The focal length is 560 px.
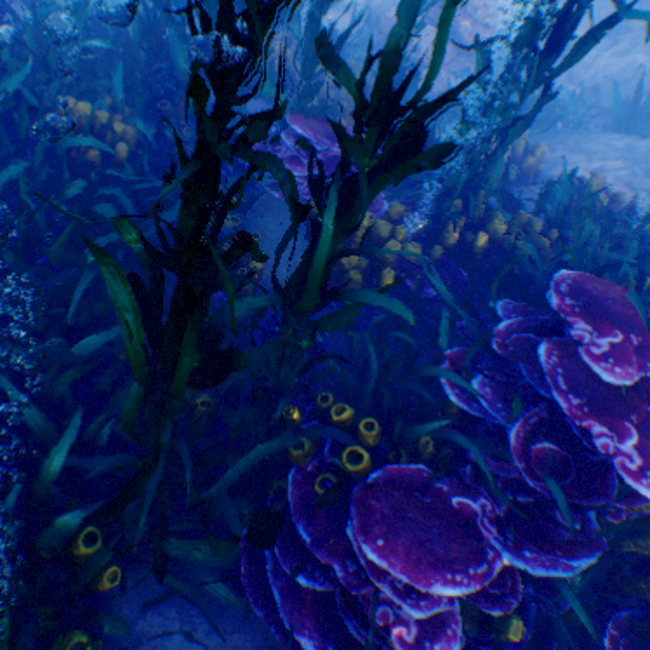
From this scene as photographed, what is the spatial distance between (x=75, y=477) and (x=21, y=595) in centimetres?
69

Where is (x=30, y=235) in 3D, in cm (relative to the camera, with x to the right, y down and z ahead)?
(-230, -70, 403)

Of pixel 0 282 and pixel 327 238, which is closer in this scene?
pixel 327 238

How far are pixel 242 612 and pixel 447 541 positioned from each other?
1.48m

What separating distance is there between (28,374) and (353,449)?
213 centimetres

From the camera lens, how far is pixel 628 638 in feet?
13.0

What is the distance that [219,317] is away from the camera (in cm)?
266

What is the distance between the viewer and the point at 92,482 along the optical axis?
3.58 meters

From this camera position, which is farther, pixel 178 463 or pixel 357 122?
pixel 178 463

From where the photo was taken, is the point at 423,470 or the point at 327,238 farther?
the point at 423,470

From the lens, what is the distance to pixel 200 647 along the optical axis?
3.68 m

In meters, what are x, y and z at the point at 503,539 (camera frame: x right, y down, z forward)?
(1.01, 1.21, 3.64)

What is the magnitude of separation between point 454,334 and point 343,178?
8.35 ft

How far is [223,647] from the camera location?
12.2 feet

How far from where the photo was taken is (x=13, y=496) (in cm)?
290

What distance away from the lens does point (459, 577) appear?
10.5ft

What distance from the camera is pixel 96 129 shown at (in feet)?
16.9

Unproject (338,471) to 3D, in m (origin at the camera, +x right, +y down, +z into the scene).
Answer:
(0.05, 0.90, 3.77)

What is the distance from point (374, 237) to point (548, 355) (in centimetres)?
198

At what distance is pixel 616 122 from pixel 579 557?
955 centimetres

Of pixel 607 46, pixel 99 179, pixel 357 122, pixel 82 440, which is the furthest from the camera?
pixel 607 46

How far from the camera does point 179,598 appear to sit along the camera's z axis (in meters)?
3.74

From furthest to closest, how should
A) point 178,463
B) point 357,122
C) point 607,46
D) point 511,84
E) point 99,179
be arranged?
point 607,46
point 99,179
point 511,84
point 178,463
point 357,122
